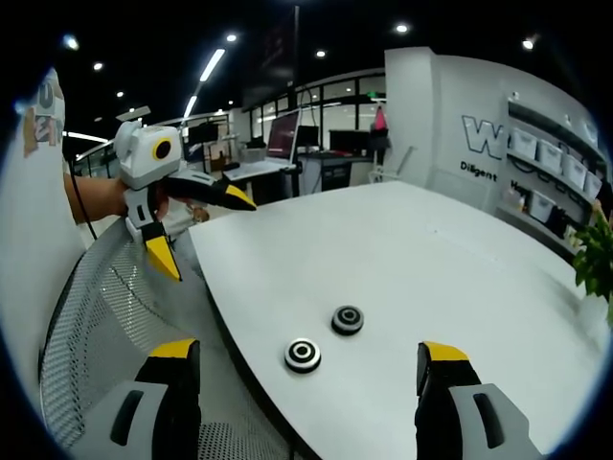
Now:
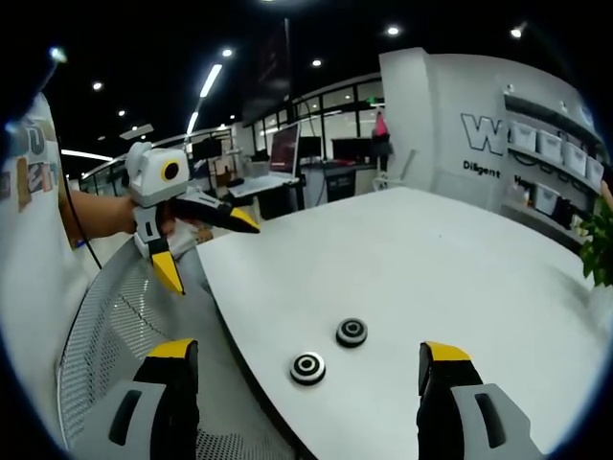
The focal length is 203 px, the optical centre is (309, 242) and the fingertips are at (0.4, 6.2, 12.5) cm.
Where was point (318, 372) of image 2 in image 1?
[313, 360]
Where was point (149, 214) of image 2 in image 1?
[141, 196]
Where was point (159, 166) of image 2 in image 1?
[150, 145]
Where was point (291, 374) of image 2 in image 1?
[286, 361]
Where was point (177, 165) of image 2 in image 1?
[169, 143]
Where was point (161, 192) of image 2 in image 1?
[152, 172]
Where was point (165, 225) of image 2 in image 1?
[158, 209]
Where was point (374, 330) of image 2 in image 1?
[370, 319]
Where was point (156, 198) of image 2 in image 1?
[147, 179]
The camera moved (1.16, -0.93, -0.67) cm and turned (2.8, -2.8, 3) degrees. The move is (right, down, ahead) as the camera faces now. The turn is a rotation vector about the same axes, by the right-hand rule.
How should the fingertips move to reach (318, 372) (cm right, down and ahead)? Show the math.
Match in image 1: (313, 360)
Lens distortion: large, but it mostly cancels out here
With the camera's turn undone = (313, 360) rotated by (-2.8, 2.8, -3) degrees = (330, 373)
Parallax in x = 330 - 318 = 12 px
Pixels from centre = 330 - 309 = 21 px
Depth = (focal length * move right - pixels from centre * move ahead) / parallax = (203 * 1.16 - 21 * (-0.67)) / 12 = (235.48 - (-14.07)) / 12 = 249.55 / 12 = 20.8 cm
Right of the camera ~ 1.1 cm
Down from the camera ~ 15.5 cm
From the fingertips = (right, down, depth) - fingertips = (1.1, 15.5, 20.8) - (0.4, 6.2, 12.5) = (0.7, 9.3, 8.3) cm
Between the fingers? no
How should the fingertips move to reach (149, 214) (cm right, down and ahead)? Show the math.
Match in image 1: (141, 196)
Lens distortion: too large to triangulate
Depth ~ 18.6 cm
Right of the camera ~ -19.0 cm
Down from the camera ~ -3.4 cm
From the fingertips = (right, down, depth) - fingertips = (-19.0, -3.4, 18.6) - (0.4, 6.2, 12.5) = (-19.4, -9.6, 6.1) cm
Between the fingers? no
